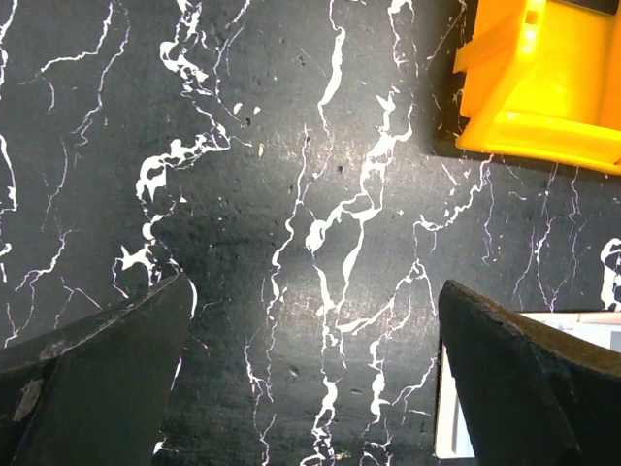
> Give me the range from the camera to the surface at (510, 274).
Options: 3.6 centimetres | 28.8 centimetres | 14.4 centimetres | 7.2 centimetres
28.8 centimetres
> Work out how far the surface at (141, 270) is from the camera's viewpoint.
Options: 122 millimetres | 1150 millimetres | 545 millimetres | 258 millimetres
258 millimetres
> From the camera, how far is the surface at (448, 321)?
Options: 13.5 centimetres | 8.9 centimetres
13.5 centimetres
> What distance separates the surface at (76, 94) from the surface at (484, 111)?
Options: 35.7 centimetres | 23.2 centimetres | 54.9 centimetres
23.2 centimetres
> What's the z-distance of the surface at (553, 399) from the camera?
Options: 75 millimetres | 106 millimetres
75 millimetres
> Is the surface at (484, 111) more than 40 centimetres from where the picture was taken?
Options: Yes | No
No
